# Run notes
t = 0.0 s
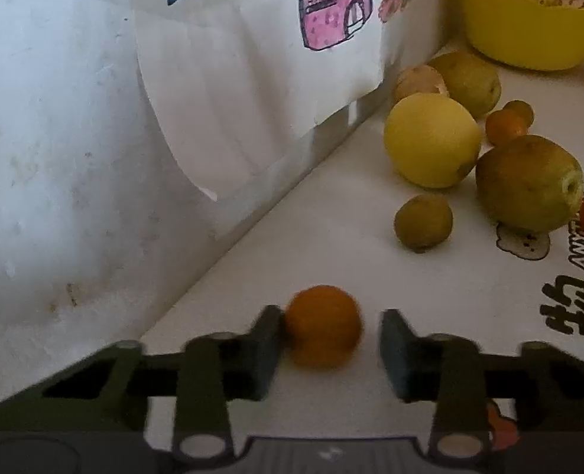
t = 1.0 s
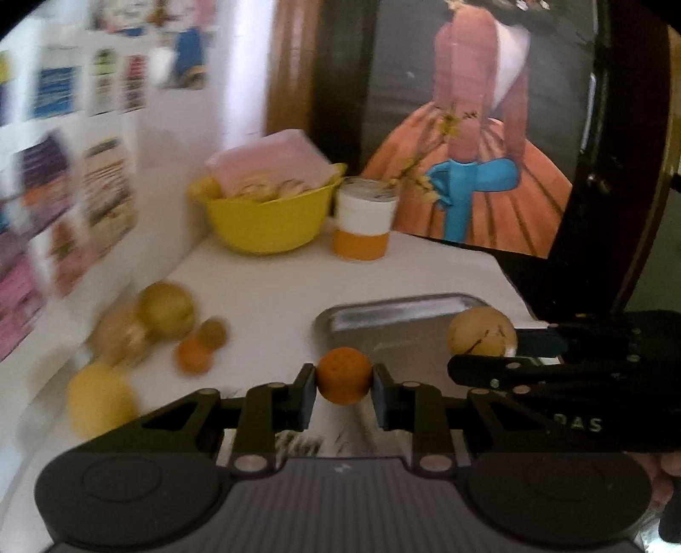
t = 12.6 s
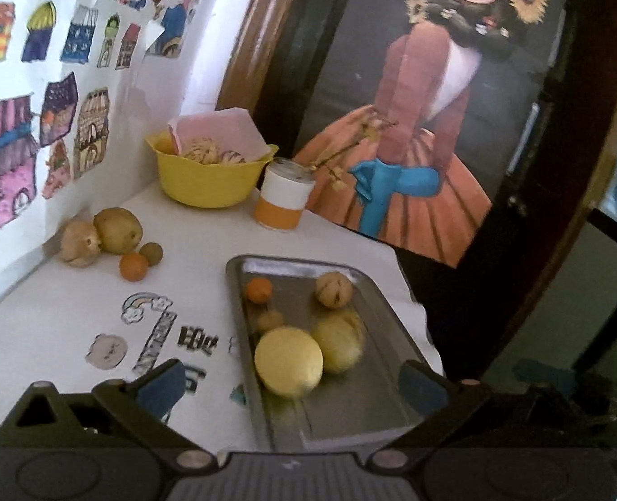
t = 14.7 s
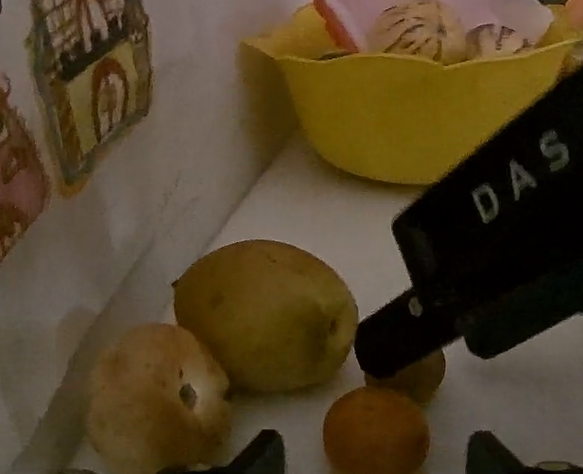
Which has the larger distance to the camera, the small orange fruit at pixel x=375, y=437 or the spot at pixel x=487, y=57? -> the spot at pixel x=487, y=57
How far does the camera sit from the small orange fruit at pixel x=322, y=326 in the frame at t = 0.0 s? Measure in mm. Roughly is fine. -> 141 mm
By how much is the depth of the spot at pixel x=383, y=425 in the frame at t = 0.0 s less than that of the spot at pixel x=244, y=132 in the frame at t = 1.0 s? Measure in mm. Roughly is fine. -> 335 mm
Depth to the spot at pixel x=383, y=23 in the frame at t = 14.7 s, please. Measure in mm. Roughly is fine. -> 275 mm
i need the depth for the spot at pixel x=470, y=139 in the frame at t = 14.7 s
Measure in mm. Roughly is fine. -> 299 mm
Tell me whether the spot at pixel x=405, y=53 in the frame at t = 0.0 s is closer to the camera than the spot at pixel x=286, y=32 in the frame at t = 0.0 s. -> no
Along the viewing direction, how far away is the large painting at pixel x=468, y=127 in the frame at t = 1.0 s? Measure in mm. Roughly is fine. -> 629 mm
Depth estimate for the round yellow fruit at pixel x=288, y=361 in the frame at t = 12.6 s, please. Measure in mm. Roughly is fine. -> 248 mm
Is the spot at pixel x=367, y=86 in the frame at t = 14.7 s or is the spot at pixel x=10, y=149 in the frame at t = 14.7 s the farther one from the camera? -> the spot at pixel x=367, y=86 in the frame at t = 14.7 s
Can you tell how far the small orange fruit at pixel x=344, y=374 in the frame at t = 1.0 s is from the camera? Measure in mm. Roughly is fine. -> 128 mm
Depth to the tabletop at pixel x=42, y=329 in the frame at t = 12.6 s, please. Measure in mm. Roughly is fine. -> 216 mm
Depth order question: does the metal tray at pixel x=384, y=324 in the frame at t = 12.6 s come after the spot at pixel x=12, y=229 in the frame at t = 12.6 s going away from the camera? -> yes
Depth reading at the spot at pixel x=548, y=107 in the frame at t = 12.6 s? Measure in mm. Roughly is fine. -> 746 mm
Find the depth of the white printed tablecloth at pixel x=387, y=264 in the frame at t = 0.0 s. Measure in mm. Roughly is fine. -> 203 mm
